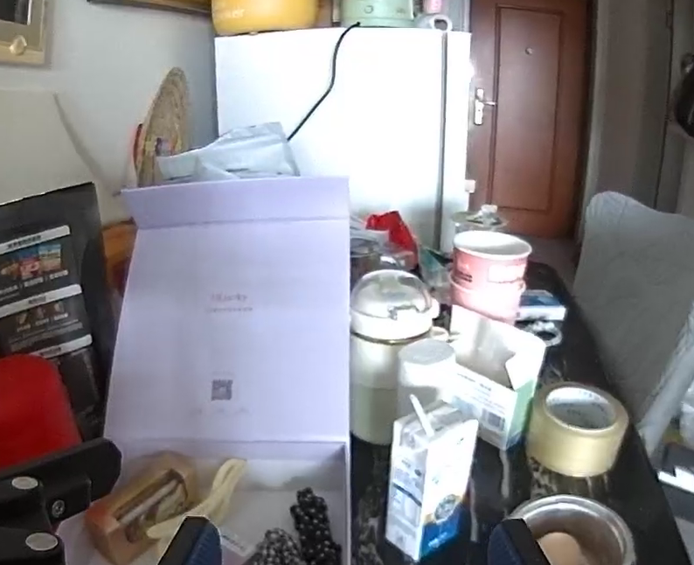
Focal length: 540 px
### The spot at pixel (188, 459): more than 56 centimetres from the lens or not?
no

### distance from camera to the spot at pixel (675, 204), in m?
2.428 metres or so.

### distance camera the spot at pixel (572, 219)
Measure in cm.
382.4 centimetres from the camera.

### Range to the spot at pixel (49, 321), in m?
Approximately 0.436 metres.

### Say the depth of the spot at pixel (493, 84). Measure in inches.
That's 143.0 inches.

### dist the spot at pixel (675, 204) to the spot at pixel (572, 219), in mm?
Approximately 1398 millimetres.

